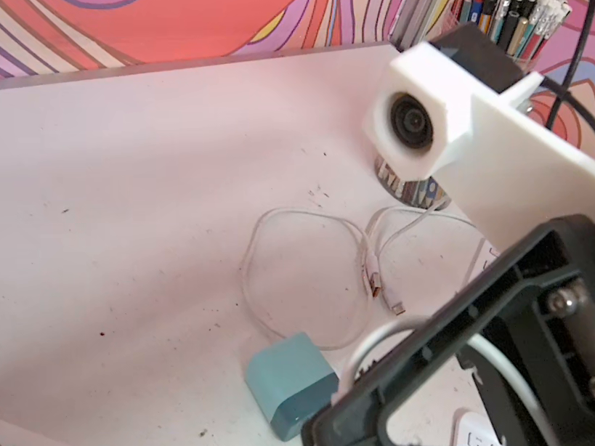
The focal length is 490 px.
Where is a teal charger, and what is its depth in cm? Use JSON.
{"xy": [291, 378], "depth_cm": 27.0}
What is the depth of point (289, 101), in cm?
49.7
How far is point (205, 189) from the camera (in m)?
0.38
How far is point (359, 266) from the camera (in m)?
0.38
